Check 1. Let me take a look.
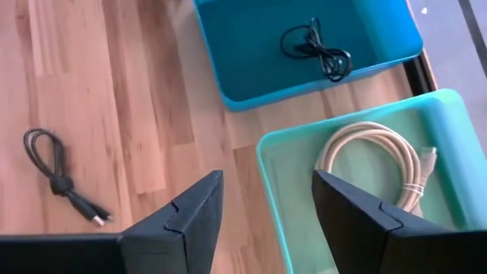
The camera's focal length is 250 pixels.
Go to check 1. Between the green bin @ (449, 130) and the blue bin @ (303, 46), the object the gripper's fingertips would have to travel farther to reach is the green bin.
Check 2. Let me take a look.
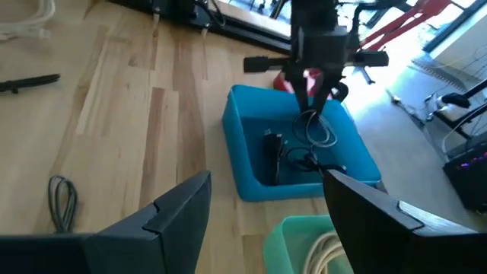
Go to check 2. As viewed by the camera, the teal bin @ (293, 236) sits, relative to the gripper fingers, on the right.
